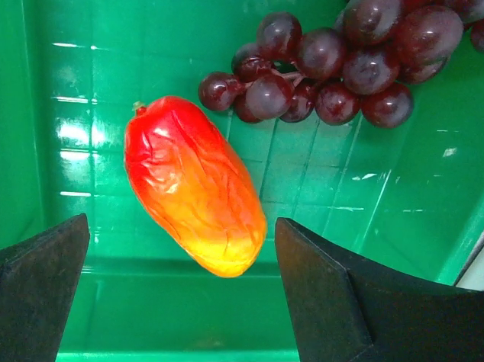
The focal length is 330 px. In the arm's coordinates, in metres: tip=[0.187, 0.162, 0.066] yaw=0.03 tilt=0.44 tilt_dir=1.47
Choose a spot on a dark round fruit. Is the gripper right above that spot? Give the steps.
Dark round fruit: pixel (387, 106)
Spot straight below the gripper: (181, 215)
Offset right in the picture ≈ 0.090 m
Offset up in the picture ≈ 0.049 m
Picture right, in the arm's axes = (cos(yaw), sin(yaw)) = (cos(0.03), sin(0.03)) = (1.000, 0.030)
Picture up, in the arm's axes = (-sin(yaw), cos(yaw)) = (-0.030, 1.000)
Move = offset right * picture right + offset up * picture up = 0.090 * (1.000, 0.030) + 0.049 * (-0.030, 1.000) = (0.089, 0.052) m
Goal = tip + move = (0.187, 0.162) + (0.089, 0.052) = (0.276, 0.214) m
Length of the move = sqrt(0.089^2 + 0.052^2) = 0.103 m
Lined up (within 0.02 m)? 0.103 >= 0.02, so no
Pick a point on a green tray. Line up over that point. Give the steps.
Green tray: pixel (39, 68)
Spot straight below the gripper: (181, 215)
Offset right in the picture ≈ -0.068 m
Offset up in the picture ≈ 0.062 m
Picture right, in the arm's axes = (cos(yaw), sin(yaw)) = (cos(0.03), sin(0.03)) = (1.000, 0.030)
Picture up, in the arm's axes = (-sin(yaw), cos(yaw)) = (-0.030, 1.000)
Move = offset right * picture right + offset up * picture up = -0.068 * (1.000, 0.030) + 0.062 * (-0.030, 1.000) = (-0.070, 0.060) m
Goal = tip + move = (0.187, 0.162) + (-0.070, 0.060) = (0.117, 0.222) m
Length of the move = sqrt((-0.070)^2 + 0.060^2) = 0.092 m
Lined up already (within 0.02 m)? 0.092 >= 0.02, so no
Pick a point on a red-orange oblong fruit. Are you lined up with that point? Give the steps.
Red-orange oblong fruit: pixel (189, 179)
Spot straight below the gripper: (181, 215)
Offset right in the picture ≈ 0.005 m
Offset up in the picture ≈ 0.017 m
Picture right, in the arm's axes = (cos(yaw), sin(yaw)) = (cos(0.03), sin(0.03)) = (1.000, 0.030)
Picture up, in the arm's axes = (-sin(yaw), cos(yaw)) = (-0.030, 1.000)
Move = offset right * picture right + offset up * picture up = 0.005 * (1.000, 0.030) + 0.017 * (-0.030, 1.000) = (0.004, 0.017) m
Goal = tip + move = (0.187, 0.162) + (0.004, 0.017) = (0.191, 0.179) m
Length of the move = sqrt(0.004^2 + 0.017^2) = 0.017 m
Lined up (within 0.02 m)? 0.017 < 0.02, so yes
